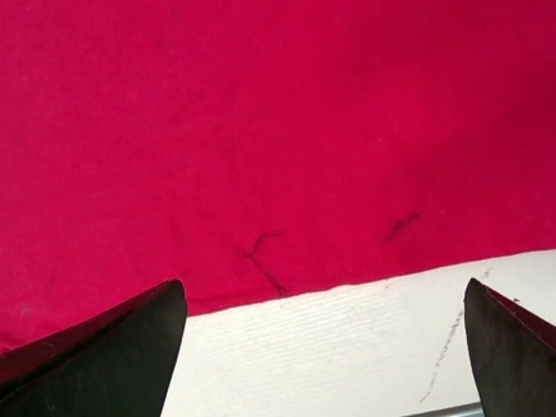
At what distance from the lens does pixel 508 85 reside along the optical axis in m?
0.215

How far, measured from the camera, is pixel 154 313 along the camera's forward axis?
0.424 feet

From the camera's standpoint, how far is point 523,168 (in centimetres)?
22.6

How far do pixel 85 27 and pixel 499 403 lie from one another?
25.4 cm

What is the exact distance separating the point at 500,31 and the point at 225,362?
9.76 inches

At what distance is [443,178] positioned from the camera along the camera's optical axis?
0.785 feet

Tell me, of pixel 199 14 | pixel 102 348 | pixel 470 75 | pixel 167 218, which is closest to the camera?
pixel 102 348

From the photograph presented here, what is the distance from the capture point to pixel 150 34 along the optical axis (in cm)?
25.7

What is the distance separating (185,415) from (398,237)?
207mm

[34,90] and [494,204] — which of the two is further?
[34,90]

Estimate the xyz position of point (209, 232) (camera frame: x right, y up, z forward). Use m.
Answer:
(-0.038, -0.014, 0.290)

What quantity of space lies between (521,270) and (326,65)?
143 millimetres

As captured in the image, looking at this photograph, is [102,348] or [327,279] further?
[327,279]

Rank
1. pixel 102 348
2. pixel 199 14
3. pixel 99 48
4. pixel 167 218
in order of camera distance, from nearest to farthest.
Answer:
pixel 102 348, pixel 199 14, pixel 99 48, pixel 167 218

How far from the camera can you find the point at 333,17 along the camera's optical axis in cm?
22.8

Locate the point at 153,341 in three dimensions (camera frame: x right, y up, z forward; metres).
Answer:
(-0.031, -0.033, 0.128)

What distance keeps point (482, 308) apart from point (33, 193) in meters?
0.278

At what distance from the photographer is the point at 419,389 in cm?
29.0

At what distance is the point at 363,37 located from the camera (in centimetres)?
22.7

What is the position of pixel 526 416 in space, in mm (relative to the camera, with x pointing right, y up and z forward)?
(49, -41, 91)

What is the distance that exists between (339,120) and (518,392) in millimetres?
171

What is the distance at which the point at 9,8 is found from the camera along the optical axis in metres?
0.274

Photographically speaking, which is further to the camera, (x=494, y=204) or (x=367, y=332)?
(x=367, y=332)
